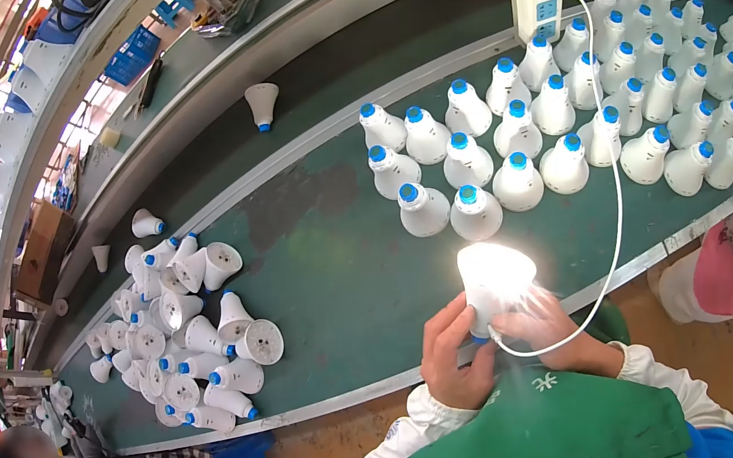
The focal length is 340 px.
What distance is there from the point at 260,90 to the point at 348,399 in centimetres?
54.1

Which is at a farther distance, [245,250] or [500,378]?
[245,250]

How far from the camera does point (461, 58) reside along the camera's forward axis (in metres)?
0.482

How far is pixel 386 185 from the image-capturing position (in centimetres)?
45.0

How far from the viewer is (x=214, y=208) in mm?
625

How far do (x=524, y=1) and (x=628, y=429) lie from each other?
465 millimetres

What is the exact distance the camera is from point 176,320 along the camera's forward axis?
50.6 centimetres

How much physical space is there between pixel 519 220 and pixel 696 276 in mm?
641

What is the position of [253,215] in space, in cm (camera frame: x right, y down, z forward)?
(-19.8, -2.5, 57.8)

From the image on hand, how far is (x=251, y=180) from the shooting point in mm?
599

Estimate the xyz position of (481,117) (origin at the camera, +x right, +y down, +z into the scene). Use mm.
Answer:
(150, -153, 427)

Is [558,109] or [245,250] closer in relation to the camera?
[558,109]

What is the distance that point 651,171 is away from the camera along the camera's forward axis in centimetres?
31.2

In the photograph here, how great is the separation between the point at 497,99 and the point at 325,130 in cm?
27.9

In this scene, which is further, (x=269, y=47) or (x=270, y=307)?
(x=269, y=47)

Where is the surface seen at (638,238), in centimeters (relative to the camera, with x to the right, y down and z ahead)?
(33.5, 0.4, 32.8)

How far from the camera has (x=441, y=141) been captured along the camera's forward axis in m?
0.432

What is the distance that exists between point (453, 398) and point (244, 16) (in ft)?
3.261

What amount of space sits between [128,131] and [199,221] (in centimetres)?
71.6

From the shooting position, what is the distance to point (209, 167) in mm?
662

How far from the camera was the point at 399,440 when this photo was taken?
0.312m

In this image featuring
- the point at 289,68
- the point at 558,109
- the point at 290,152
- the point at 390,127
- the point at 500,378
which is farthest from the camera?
the point at 289,68

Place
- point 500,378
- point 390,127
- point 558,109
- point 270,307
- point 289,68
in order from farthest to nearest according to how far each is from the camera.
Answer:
point 289,68, point 270,307, point 390,127, point 558,109, point 500,378
